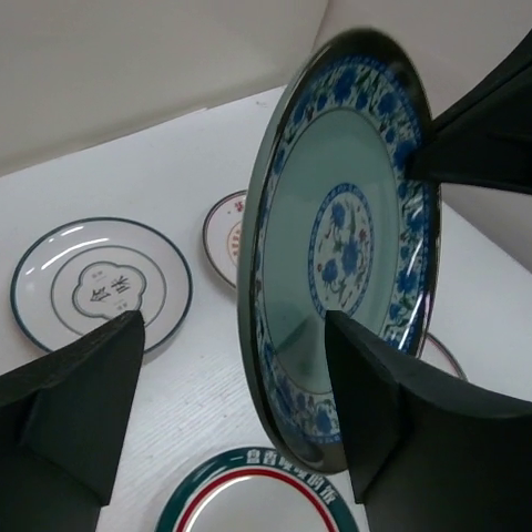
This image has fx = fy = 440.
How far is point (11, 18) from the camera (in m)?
0.416
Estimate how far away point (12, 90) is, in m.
0.466
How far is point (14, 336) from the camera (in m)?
0.412
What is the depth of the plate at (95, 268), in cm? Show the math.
True span ≈ 17.8 cm
Edge pixels: (12, 284), (191, 284)
Apparent span = 191 - 12 = 179 px
Depth = focal length × true span / apparent span = 440 × 17.8 / 179 = 43.8 cm
